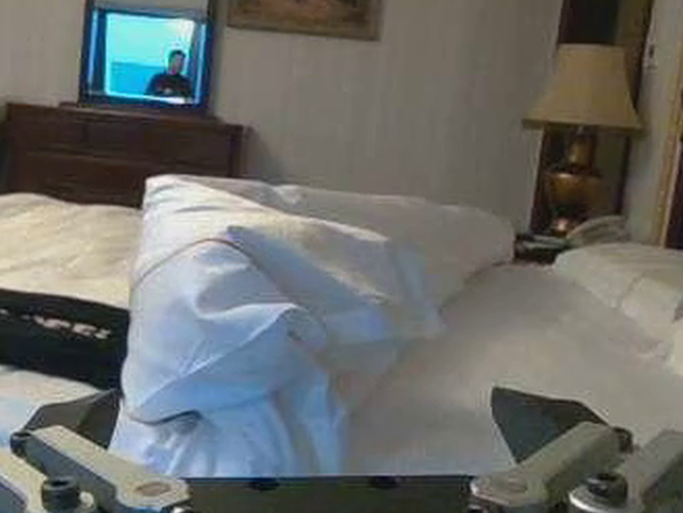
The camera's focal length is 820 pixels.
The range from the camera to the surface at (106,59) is 4.2 metres.
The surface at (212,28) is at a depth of 4.2 metres.
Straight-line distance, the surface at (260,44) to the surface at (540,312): 2.8 metres.
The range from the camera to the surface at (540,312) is 1.9 metres.
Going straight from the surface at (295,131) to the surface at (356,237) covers 3.3 metres.
